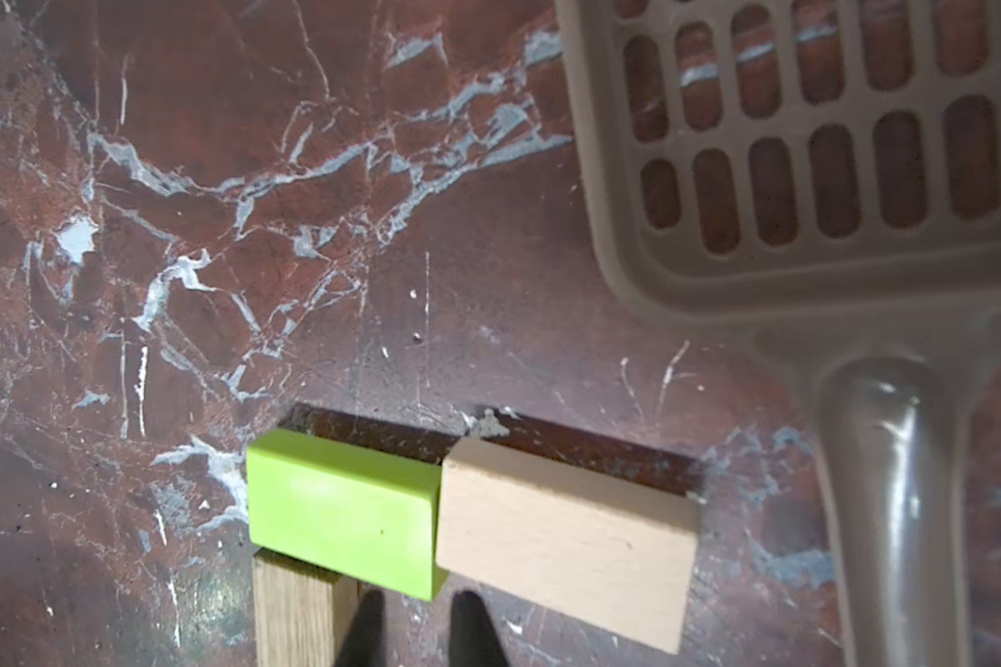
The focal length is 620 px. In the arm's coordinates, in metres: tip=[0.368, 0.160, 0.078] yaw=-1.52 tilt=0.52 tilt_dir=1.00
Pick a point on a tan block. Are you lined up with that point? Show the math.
Tan block: pixel (566, 537)
Going straight down, the gripper lands at: (537, 429)
Gap right in the picture: about 0.012 m
Gap up in the picture: about -0.018 m
Picture right, in the arm's axes = (cos(yaw), sin(yaw)) = (cos(-1.52), sin(-1.52)) = (0.051, -0.999)
Picture up, in the arm's axes = (-sin(yaw), cos(yaw)) = (0.999, 0.051)
Move = gap right * picture right + gap up * picture up = 0.012 * (0.051, -0.999) + (-0.018) * (0.999, 0.051) = (-0.017, -0.013) m
Target = tip + move = (0.368, 0.160) + (-0.017, -0.013) = (0.351, 0.147) m
Distance to move = sqrt((-0.017)^2 + (-0.013)^2) = 0.021 m
Lined up (within 0.02 m)? 0.021 >= 0.02, so no
